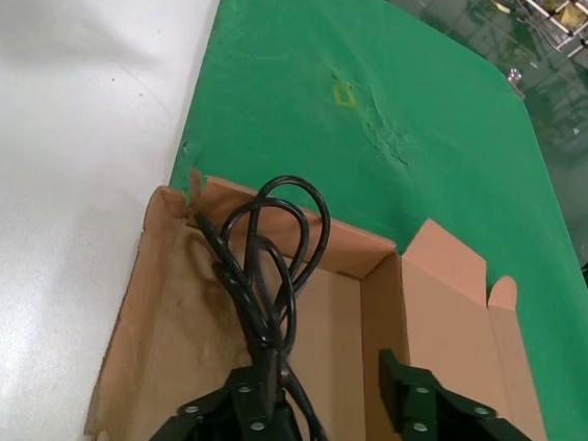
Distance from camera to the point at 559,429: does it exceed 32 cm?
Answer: yes
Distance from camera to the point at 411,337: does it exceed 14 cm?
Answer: yes
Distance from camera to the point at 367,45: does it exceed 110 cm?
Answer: no
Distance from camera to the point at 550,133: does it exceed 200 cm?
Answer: yes
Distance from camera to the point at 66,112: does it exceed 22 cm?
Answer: yes
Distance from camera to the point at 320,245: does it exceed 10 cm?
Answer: yes
